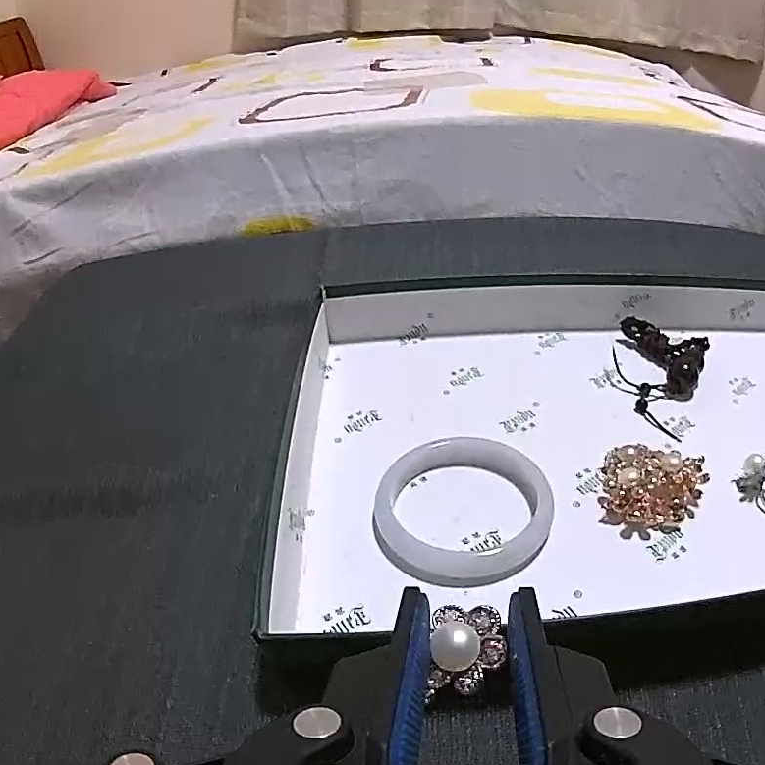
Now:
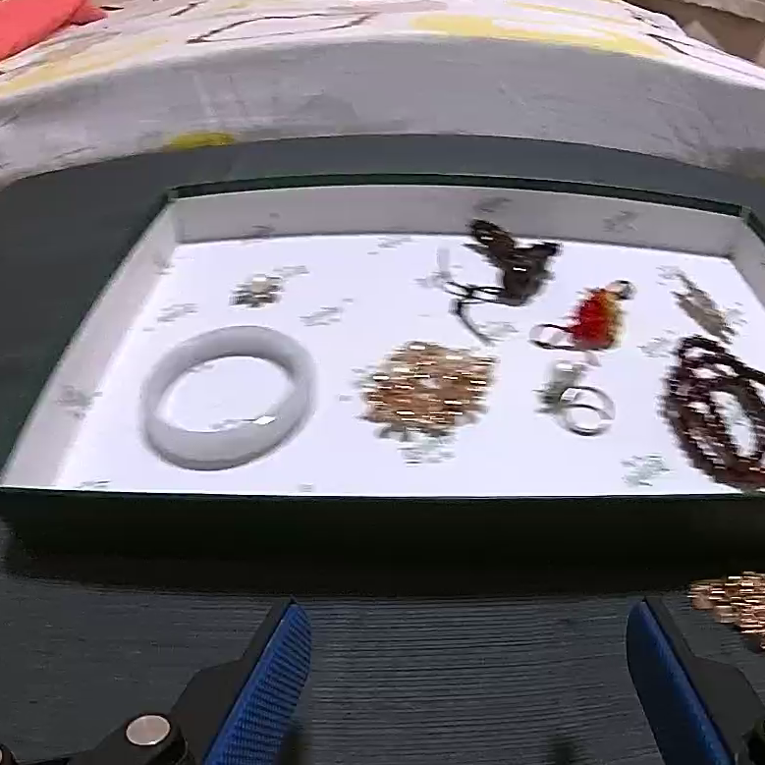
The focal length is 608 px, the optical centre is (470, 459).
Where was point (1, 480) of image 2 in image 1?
[271, 624]
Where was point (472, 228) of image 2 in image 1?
[622, 324]
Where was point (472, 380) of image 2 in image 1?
[688, 479]
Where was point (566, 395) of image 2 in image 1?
[762, 484]
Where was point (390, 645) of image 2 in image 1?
[694, 721]
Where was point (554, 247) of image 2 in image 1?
[705, 342]
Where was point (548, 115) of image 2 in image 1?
[621, 193]
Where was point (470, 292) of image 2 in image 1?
[644, 390]
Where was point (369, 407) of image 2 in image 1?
[606, 511]
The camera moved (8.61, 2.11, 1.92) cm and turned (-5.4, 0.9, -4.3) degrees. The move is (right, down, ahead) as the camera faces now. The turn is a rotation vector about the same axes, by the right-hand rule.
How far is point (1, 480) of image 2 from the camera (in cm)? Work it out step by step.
Match in image 1: (271, 624)
Lens distortion: too large to triangulate
Depth by eye ≈ 15.3 cm
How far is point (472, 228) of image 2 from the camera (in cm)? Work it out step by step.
Match in image 1: (622, 324)
Lens distortion: too large to triangulate
Depth by eye ≈ 29.9 cm
